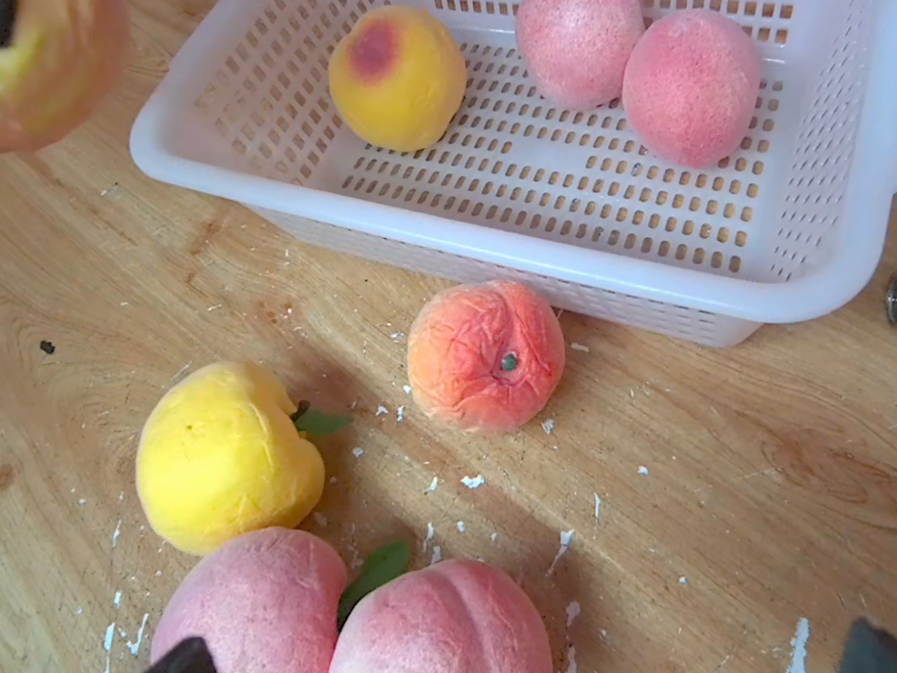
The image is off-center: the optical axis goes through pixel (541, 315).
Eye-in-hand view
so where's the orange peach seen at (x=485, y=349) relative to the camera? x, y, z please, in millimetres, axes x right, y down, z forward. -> (-20, 19, 274)
